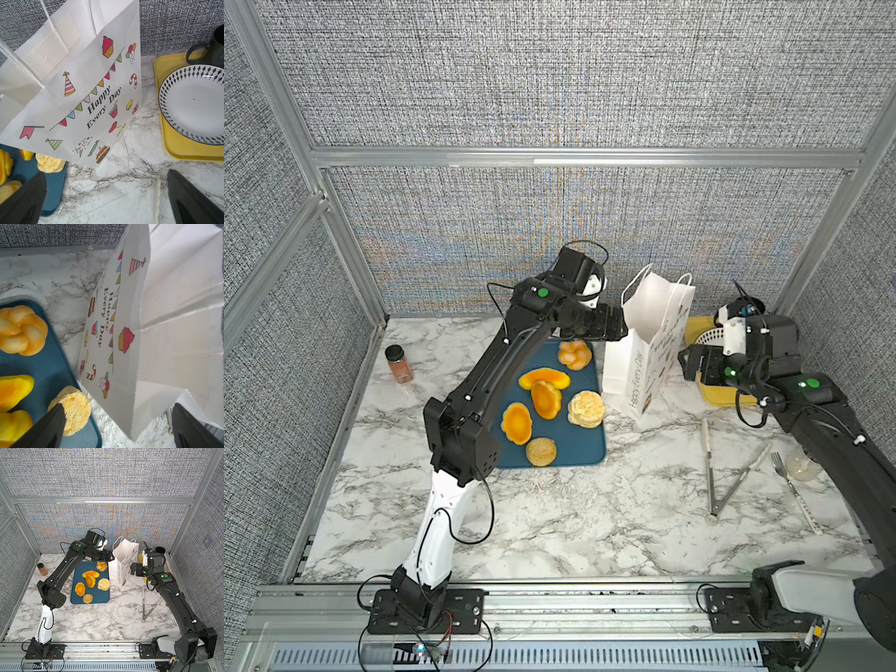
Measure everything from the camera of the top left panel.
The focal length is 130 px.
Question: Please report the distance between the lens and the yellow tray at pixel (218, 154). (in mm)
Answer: 304

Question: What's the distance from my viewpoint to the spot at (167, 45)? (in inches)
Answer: 16.9

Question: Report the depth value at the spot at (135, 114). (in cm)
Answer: 37.0

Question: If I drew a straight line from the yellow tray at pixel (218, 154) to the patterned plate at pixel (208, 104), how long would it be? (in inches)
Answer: 4.7

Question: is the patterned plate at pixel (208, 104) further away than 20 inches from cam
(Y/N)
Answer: N

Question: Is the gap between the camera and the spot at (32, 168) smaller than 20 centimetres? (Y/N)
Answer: N

